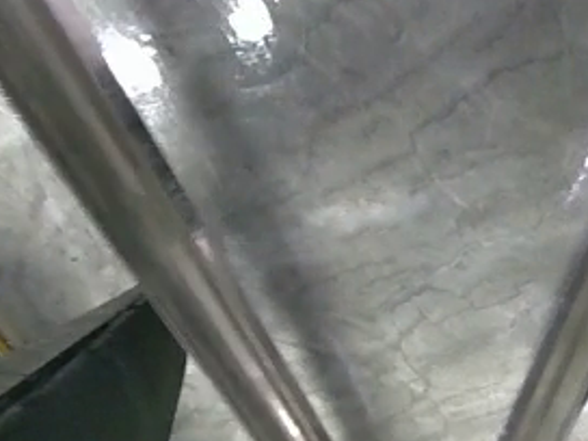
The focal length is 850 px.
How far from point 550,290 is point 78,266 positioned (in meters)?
0.082

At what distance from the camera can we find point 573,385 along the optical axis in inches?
6.15

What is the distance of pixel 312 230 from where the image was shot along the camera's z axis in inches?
5.59

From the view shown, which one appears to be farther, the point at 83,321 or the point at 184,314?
the point at 184,314

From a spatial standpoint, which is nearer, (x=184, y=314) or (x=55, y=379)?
(x=55, y=379)

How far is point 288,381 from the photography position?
0.550ft

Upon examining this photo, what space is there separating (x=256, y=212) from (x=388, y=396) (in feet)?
0.173

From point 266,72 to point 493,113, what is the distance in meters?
0.033

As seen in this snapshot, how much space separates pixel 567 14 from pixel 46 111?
0.249ft

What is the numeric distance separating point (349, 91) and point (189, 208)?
0.036 metres

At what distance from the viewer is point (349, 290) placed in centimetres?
15.1

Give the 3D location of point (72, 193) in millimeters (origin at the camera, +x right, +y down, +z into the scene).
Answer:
(-35, -4, 142)

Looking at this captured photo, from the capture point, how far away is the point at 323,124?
12.7 cm

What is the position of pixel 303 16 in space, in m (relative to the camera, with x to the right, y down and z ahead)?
(0.001, -0.028, 0.115)

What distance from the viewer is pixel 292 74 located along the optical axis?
0.122 m

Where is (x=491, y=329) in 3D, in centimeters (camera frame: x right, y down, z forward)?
(3.6, 2.0, 15.3)

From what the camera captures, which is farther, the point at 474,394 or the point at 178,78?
the point at 474,394

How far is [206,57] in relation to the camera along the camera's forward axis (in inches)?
4.80

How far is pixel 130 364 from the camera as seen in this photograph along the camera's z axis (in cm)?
12.8

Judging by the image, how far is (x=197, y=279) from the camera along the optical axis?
0.148m

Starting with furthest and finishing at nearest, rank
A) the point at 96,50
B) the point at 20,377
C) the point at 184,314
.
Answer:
the point at 184,314, the point at 96,50, the point at 20,377

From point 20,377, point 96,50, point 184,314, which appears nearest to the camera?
point 20,377

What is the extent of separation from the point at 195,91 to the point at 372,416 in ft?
0.269
